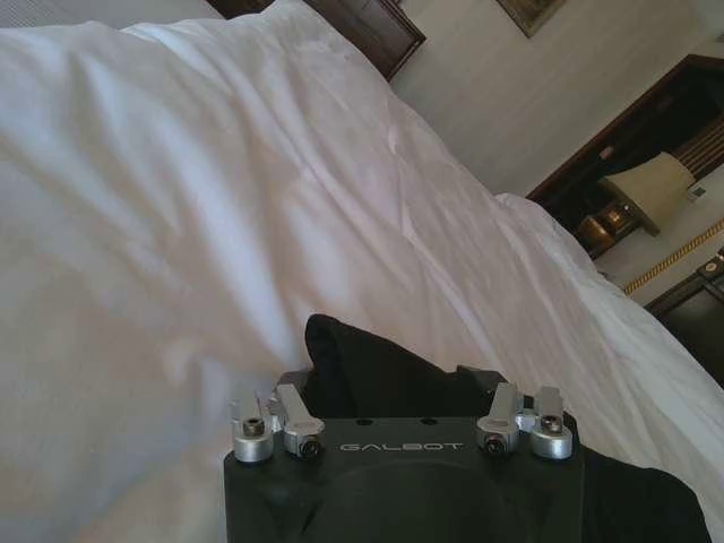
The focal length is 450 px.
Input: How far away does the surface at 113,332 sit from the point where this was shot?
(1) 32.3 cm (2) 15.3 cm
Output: 2
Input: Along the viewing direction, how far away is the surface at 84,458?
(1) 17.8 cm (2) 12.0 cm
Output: 2
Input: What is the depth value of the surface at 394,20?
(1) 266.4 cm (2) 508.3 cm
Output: 1
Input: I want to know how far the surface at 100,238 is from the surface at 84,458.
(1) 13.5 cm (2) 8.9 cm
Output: 2
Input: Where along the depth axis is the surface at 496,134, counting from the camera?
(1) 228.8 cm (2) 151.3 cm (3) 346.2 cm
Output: 3
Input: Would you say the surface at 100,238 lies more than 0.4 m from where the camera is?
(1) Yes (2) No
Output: 2
